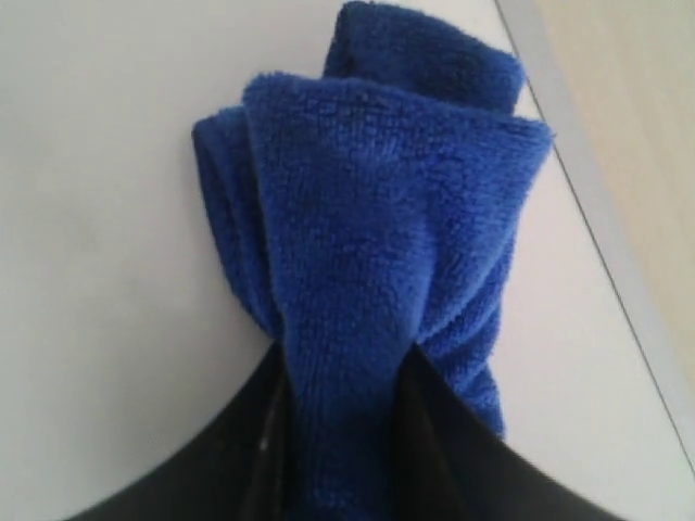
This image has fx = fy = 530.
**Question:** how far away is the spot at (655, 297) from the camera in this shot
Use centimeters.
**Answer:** 20.9

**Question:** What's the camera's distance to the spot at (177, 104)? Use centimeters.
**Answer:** 11.9

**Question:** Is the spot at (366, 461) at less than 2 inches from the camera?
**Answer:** nope

